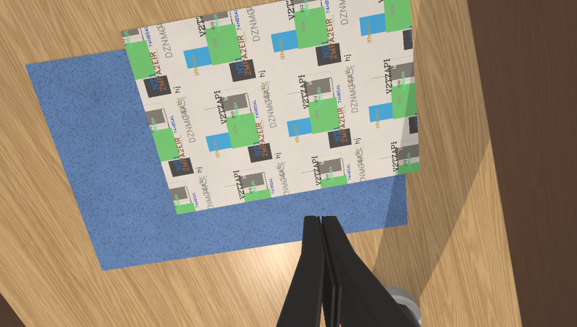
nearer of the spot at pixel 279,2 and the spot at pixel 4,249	spot at pixel 279,2
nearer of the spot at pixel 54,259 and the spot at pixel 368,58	spot at pixel 368,58
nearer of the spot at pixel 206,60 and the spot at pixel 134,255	spot at pixel 206,60
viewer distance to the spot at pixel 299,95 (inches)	14.9
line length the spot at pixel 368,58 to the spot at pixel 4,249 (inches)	19.3
